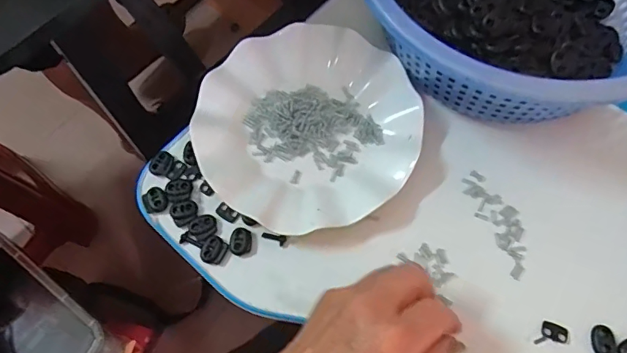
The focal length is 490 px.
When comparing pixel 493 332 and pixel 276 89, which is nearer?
pixel 493 332

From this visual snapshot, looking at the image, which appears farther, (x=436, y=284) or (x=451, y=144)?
(x=451, y=144)

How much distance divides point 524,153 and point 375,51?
0.151m

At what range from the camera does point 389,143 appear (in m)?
0.400

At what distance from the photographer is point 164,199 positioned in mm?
395

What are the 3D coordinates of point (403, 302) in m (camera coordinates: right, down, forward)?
(0.053, 0.075, 0.289)

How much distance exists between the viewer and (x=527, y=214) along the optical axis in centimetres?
38.2

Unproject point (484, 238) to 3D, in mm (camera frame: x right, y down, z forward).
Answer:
(132, 48, 377)

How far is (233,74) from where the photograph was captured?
1.396ft

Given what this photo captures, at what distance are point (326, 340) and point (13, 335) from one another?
570 millimetres

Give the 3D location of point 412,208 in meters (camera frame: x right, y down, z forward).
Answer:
(0.079, 0.025, 0.386)

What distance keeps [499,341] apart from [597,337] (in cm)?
6.7

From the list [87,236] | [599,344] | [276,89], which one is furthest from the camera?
[87,236]

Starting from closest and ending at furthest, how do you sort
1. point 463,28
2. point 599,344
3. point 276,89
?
point 599,344
point 463,28
point 276,89

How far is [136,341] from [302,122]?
26.29 inches

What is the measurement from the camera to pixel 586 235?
37.5 centimetres

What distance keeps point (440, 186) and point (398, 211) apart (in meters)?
0.041

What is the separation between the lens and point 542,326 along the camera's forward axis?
0.349 metres

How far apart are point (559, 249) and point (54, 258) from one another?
0.939 meters

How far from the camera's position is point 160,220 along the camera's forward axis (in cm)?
38.7

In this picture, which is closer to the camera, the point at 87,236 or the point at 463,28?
the point at 463,28

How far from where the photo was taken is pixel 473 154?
15.85 inches

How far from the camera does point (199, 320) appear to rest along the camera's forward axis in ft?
3.194
